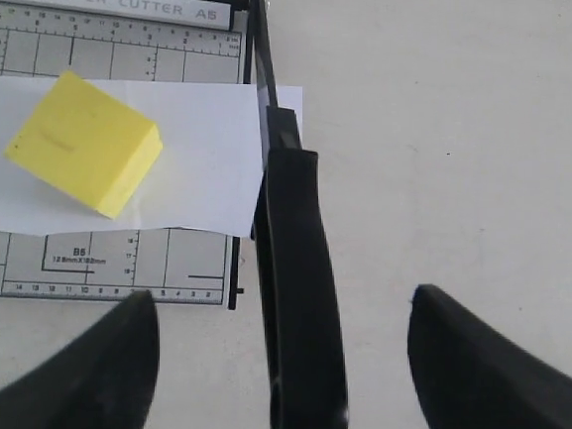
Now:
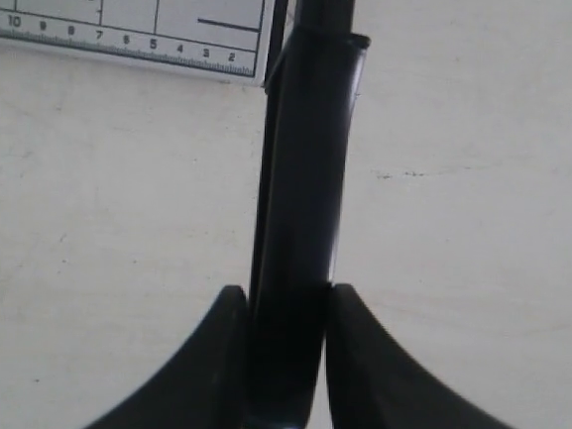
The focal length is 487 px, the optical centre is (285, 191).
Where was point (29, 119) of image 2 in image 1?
hidden
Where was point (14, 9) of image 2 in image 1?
[84, 283]
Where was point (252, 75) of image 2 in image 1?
[220, 303]
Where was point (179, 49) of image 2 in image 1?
[178, 293]
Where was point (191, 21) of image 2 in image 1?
[184, 277]
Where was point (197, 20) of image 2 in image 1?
[188, 276]
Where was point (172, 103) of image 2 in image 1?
[172, 321]
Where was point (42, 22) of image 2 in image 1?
[100, 288]
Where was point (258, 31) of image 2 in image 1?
[222, 278]
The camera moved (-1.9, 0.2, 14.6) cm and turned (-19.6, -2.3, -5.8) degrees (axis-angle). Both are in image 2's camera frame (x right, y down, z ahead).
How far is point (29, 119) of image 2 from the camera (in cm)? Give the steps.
Match in image 1: hidden, so can't triangulate
Depth by eye: about 22.4 cm
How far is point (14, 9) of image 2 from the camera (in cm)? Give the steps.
Match in image 1: (84, 283)
Lens distortion: small
Without the rotation = (84, 283) rotated by (19.6, 2.3, 5.8) degrees = (107, 95)
Disparity in x = 107 - 14 = 93 px
Pixels from centre = 107 - 285 = -178 px
Depth = (focal length * move right - pixels from centre * move ahead) / disparity = (487 * (-1.9) - (-178) * 14.6) / 93 = (-925.3 - (-2598.8)) / 93 = 1673.5 / 93 = 18.0 cm
